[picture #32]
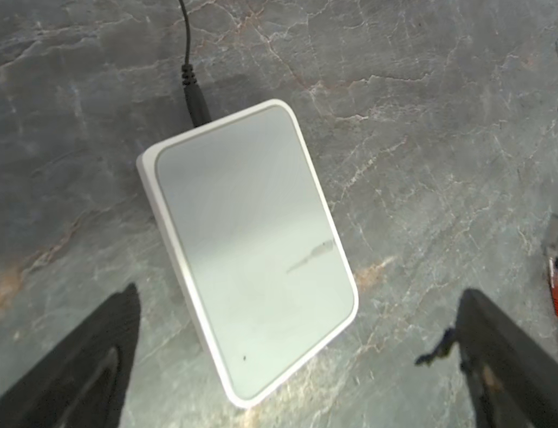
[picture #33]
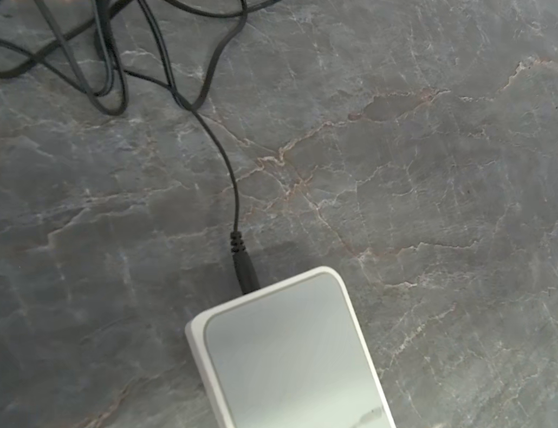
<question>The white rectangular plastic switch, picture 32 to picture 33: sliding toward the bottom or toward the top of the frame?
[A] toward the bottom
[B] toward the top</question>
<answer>A</answer>
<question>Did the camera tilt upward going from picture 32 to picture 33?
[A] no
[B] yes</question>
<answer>B</answer>
